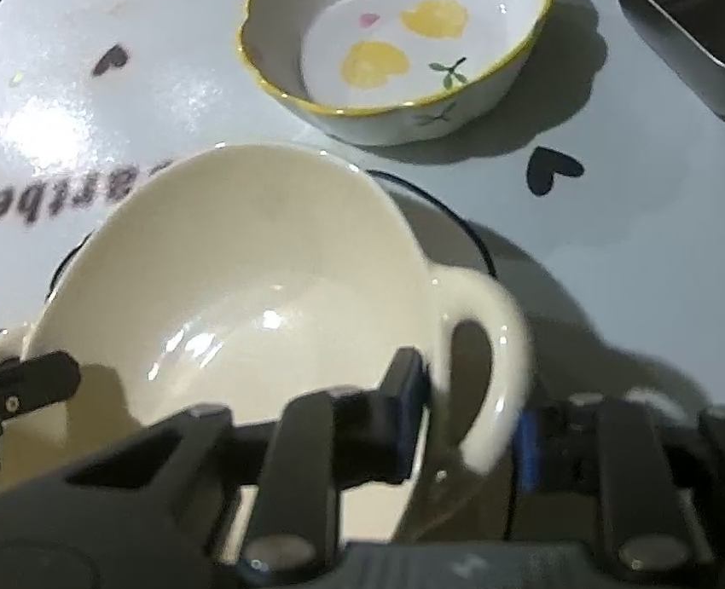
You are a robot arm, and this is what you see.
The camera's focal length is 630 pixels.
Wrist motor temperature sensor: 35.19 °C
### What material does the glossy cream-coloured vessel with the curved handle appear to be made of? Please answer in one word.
Ceramic

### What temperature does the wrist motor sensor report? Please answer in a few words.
35.19 °C

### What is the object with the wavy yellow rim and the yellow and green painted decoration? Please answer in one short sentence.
It is a bowl.

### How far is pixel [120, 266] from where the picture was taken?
~21.7 cm

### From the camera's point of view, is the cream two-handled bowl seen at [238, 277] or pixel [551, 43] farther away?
pixel [551, 43]

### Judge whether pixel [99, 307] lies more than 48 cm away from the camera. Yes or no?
no

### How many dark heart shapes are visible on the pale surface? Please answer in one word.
Two

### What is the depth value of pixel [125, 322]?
~22.0 cm

